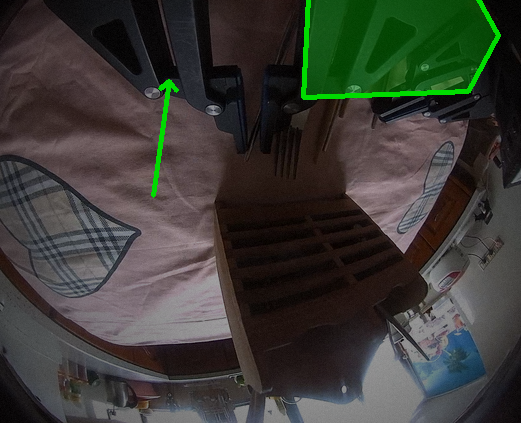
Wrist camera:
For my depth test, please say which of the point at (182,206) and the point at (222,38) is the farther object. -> The point at (182,206) is farther.
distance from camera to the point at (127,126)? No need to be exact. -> Approximately 10 cm.
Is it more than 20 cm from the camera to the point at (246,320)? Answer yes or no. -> no
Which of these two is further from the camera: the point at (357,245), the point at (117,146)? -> The point at (357,245), by depth.
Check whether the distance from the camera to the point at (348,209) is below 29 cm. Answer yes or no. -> yes
